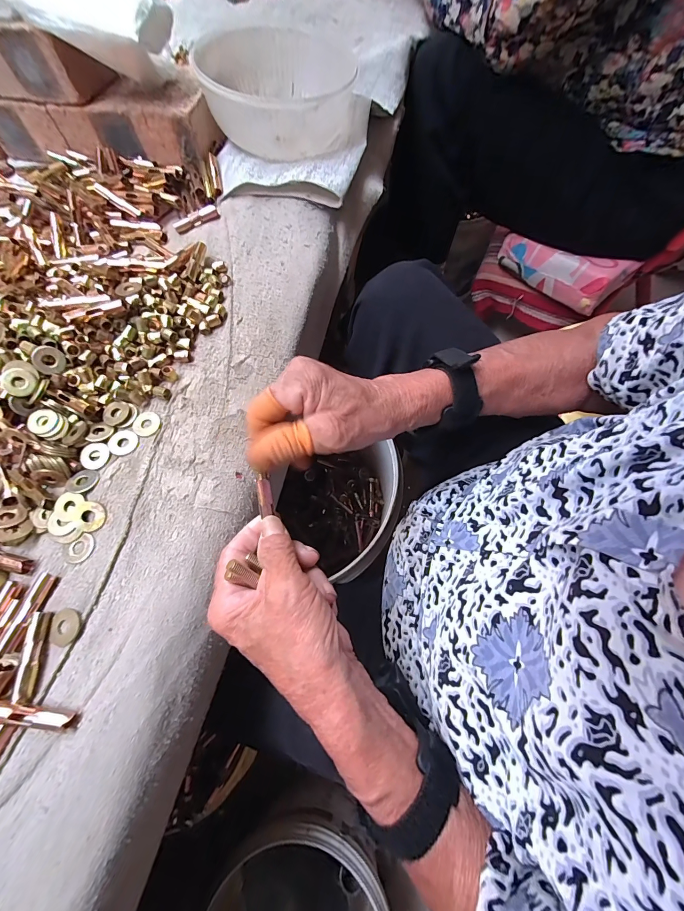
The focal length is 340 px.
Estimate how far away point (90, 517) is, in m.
0.25
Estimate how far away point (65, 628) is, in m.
0.22
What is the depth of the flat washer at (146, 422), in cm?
27.8
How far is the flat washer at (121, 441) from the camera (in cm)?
27.2
